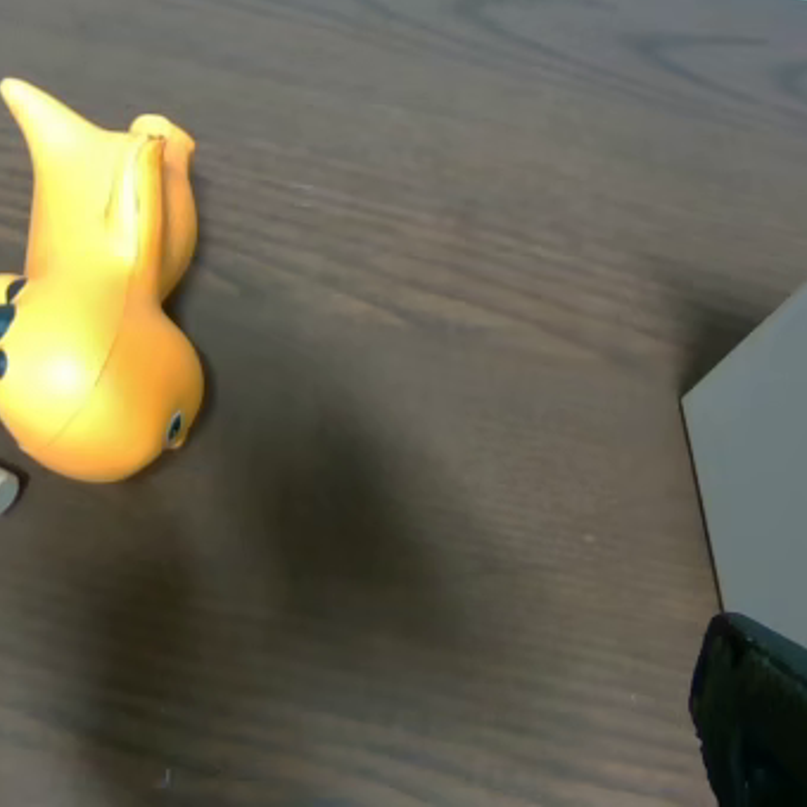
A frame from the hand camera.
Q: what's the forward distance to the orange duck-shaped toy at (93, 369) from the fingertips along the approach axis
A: Approximately 0.132 meters.
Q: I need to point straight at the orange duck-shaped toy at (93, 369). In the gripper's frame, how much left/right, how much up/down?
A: In the gripper's own frame, pointing the fingers straight at the orange duck-shaped toy at (93, 369) calls for a shift of 0.065 meters to the left and 0.024 meters down.
